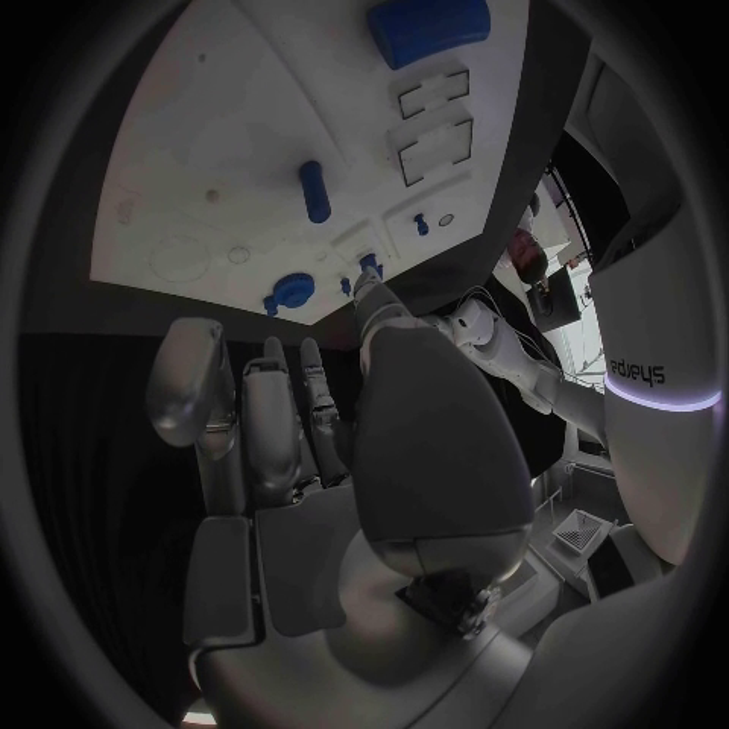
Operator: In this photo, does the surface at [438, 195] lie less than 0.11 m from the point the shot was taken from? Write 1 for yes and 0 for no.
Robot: 0
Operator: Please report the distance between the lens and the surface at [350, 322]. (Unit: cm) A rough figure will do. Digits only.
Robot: 53
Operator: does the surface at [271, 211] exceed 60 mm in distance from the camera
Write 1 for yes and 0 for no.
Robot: 1
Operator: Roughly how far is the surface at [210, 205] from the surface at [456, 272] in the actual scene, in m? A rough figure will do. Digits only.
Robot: 0.50
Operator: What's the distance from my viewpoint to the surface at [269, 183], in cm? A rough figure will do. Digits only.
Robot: 12
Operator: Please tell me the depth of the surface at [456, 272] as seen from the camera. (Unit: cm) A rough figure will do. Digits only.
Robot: 46
